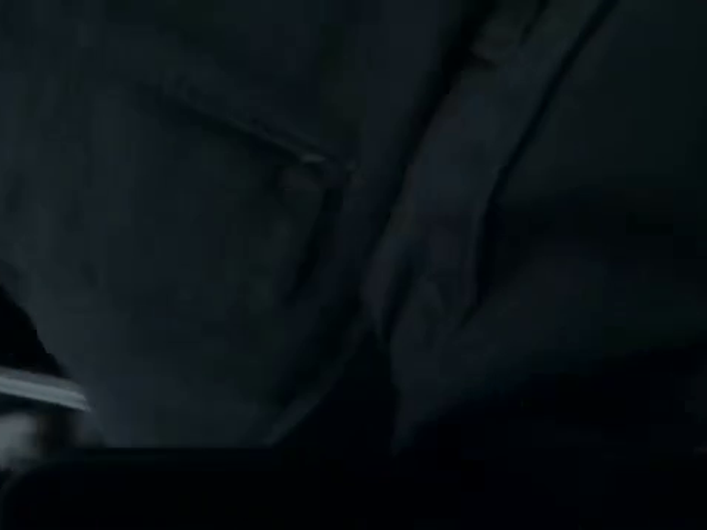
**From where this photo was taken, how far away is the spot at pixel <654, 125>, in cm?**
9.7 centimeters

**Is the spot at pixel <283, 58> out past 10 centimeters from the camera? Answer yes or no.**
yes

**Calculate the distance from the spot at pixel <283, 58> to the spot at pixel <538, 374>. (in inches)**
5.2 inches

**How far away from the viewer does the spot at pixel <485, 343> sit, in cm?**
11.7 centimeters

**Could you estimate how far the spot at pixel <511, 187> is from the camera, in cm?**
11.4 centimeters

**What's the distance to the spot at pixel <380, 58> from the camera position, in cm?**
14.6 centimeters

